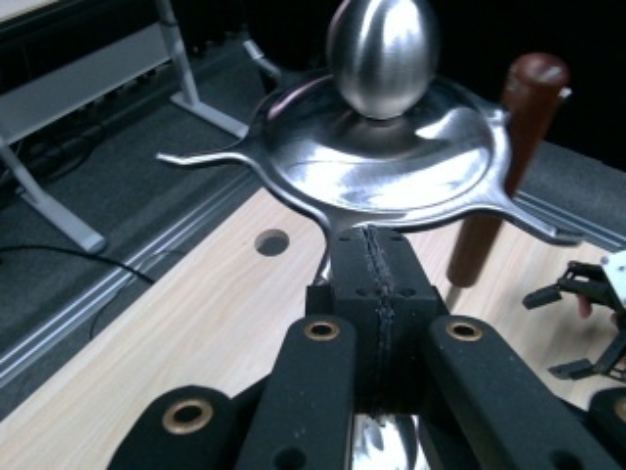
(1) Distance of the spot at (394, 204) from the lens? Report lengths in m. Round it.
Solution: 0.13 m.
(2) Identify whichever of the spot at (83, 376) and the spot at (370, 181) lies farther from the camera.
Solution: The spot at (83, 376).
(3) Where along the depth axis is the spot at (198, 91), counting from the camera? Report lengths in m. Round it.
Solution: 2.11 m.
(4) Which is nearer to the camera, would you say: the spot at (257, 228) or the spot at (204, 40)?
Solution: The spot at (257, 228).
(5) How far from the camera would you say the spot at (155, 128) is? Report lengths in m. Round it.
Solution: 1.94 m.
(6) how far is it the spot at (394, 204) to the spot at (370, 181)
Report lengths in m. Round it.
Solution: 0.01 m.
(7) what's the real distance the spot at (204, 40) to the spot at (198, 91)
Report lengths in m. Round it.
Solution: 0.43 m.
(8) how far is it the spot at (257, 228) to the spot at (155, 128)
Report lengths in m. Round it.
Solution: 1.52 m.
